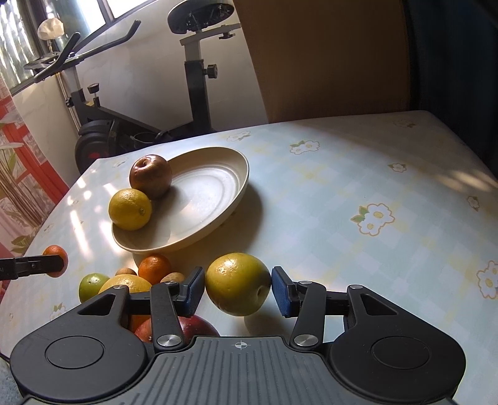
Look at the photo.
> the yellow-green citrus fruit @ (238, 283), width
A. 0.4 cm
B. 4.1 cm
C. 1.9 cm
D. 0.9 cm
B
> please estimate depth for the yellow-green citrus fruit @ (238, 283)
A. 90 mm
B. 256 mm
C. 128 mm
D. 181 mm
C
